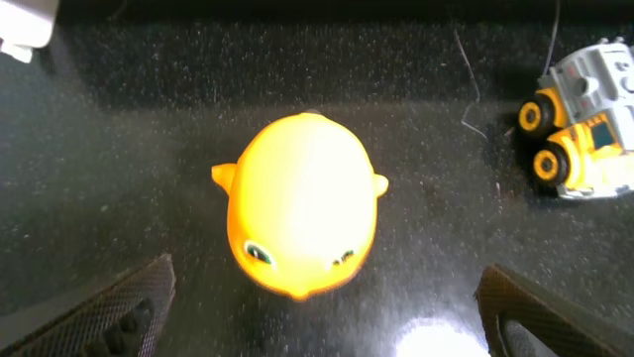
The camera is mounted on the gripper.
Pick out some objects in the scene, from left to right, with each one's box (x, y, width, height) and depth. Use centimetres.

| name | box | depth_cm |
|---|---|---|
| yellow rubber toy | [212, 113, 176, 187] | 10.6 |
| yellow toy truck | [518, 38, 116, 161] | 22.3 |

